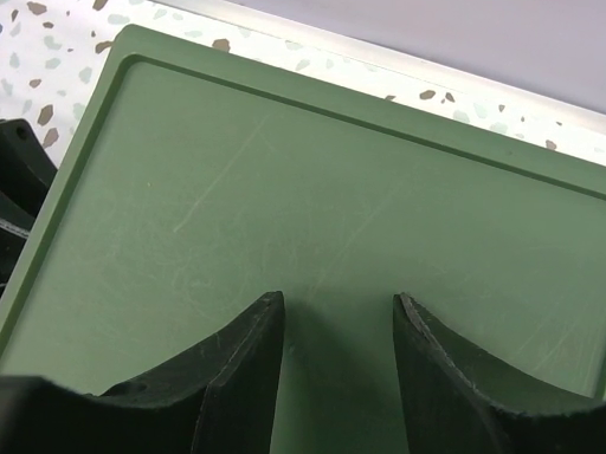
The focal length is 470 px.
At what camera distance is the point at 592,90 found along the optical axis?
1.225ft

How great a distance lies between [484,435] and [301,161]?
0.401 feet

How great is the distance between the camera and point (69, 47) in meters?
0.448

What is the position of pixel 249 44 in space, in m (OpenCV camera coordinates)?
(-0.047, -0.162, 0.425)

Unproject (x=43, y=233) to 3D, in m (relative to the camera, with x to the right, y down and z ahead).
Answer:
(-0.091, 0.002, 0.169)

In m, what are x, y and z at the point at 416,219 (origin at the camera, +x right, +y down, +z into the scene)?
(0.038, -0.003, 0.154)

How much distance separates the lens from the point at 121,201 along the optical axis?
17.1cm

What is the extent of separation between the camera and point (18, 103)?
44.3 centimetres

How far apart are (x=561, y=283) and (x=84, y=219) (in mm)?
164

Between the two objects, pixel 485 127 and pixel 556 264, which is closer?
pixel 556 264

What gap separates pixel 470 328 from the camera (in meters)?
0.144

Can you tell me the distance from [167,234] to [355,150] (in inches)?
2.81

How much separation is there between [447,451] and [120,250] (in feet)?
0.432

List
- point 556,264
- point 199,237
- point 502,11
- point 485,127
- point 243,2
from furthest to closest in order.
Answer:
point 243,2, point 485,127, point 502,11, point 199,237, point 556,264

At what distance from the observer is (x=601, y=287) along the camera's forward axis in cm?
14.0

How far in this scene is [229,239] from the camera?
0.533 feet

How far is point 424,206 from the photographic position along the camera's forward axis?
15.4 cm

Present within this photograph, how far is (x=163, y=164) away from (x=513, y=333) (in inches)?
5.20

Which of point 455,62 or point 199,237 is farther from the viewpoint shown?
point 455,62

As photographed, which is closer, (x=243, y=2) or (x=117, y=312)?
(x=117, y=312)

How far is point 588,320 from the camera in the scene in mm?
138

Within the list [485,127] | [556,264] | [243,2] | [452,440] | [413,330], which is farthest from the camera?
[243,2]

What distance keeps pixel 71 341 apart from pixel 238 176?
3.15 inches
